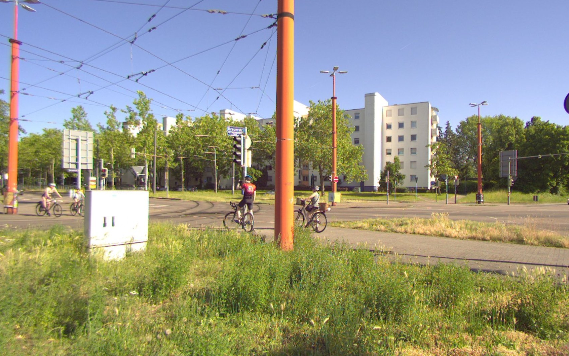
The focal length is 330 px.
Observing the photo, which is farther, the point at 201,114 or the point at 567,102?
the point at 201,114

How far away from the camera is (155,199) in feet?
119

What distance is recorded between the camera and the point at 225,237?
774cm

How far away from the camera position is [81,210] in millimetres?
6754

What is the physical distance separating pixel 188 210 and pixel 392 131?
192 ft

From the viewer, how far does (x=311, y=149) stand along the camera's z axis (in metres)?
54.6

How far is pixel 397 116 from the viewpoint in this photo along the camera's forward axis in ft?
233

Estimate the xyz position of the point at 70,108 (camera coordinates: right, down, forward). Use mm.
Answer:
(-35089, -11001, 56605)

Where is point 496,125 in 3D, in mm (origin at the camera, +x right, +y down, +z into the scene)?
(50225, -11967, 76088)

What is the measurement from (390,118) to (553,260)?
6922cm

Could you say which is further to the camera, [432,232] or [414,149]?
[414,149]

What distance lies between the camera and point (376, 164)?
70.5 m

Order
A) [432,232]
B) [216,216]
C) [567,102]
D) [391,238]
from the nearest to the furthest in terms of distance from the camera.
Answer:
1. [567,102]
2. [391,238]
3. [432,232]
4. [216,216]

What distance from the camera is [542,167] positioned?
175 feet

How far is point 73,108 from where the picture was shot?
5719cm

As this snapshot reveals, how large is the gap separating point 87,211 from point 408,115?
71557 mm

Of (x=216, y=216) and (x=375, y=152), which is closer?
(x=216, y=216)

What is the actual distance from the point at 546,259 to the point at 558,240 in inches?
108

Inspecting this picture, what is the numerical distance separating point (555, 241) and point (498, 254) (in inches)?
122

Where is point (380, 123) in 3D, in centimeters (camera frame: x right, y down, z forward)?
(2143, -1155, 7301)

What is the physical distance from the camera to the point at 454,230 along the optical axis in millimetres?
10681

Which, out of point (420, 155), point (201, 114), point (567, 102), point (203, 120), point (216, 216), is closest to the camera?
point (567, 102)

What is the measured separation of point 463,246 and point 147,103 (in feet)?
152
